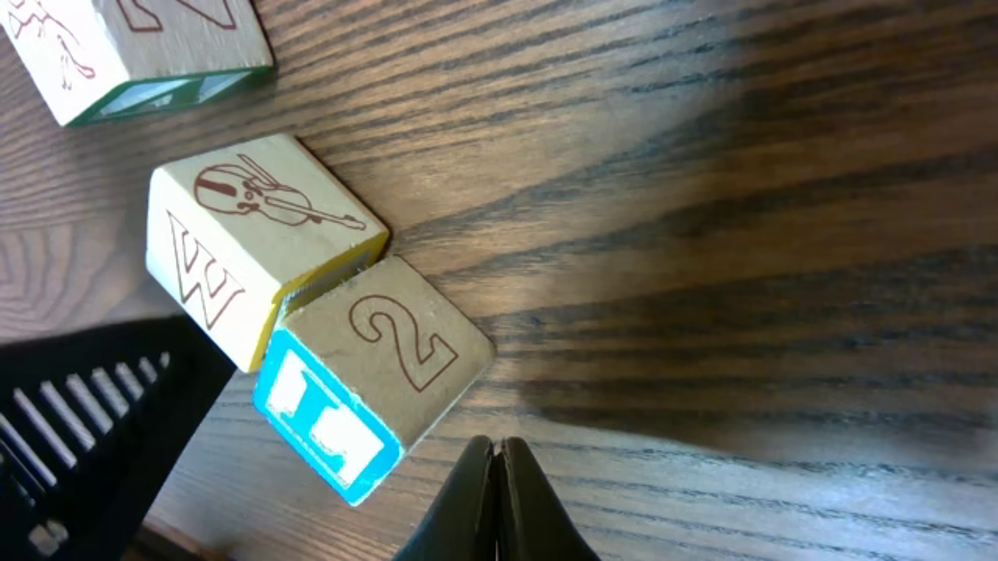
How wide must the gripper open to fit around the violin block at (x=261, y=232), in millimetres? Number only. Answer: 38
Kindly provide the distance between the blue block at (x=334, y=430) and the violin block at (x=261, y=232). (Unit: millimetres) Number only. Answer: 37
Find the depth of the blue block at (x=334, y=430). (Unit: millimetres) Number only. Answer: 88
